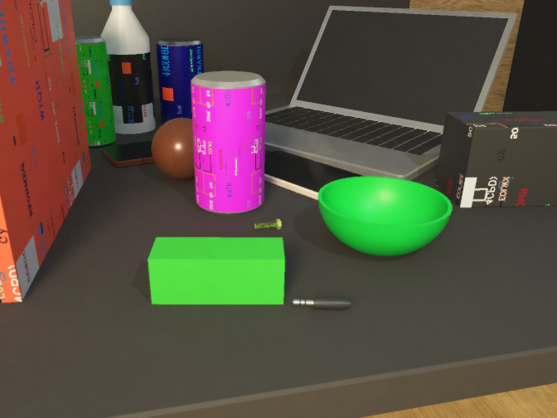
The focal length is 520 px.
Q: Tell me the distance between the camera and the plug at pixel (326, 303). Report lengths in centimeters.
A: Somewhere near 34.0 cm.
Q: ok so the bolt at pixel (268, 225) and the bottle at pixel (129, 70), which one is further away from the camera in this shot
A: The bottle sits farther back.
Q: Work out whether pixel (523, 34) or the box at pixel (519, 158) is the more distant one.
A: Looks like pixel (523, 34).
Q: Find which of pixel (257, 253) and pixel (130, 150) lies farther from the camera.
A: Pixel (130, 150) is farther.
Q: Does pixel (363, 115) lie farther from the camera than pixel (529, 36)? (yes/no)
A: No.
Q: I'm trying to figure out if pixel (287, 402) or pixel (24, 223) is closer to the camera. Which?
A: Pixel (287, 402) is closest.
